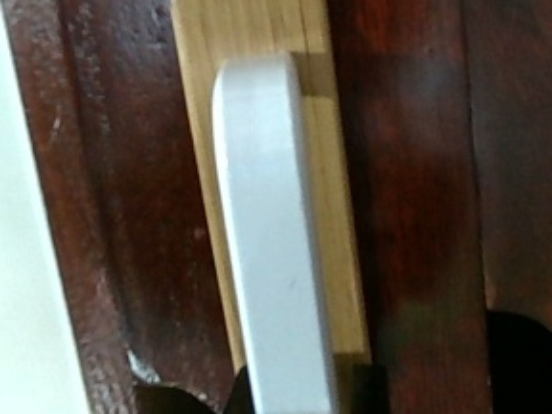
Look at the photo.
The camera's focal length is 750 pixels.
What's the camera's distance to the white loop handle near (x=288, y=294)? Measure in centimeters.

~13.3 centimeters

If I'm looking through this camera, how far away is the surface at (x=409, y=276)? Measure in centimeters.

~17.5 centimeters

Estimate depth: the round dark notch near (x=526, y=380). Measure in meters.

~0.183 meters

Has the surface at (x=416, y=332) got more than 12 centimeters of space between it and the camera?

yes

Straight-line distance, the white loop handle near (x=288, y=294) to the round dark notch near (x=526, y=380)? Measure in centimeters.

~8.3 centimeters

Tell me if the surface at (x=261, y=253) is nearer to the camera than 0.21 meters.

yes

